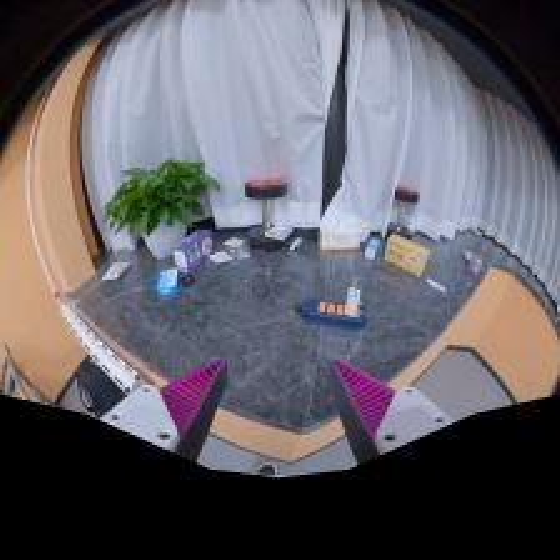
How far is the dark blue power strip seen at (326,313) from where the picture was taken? ~54.8 cm
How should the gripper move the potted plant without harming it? Hold it by the pot rather than the leaves, and keep it upright.
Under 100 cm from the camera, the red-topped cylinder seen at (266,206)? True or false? true
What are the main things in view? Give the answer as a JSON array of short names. ["potted plant", "white curtains", "purple box", "yellow box", "white box", "bright blue packet", "dark blue object with orange parts", "two red-topped stands", "gripper fingers"]
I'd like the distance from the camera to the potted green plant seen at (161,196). ~62.5 cm
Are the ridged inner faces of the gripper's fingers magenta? Yes, they are.
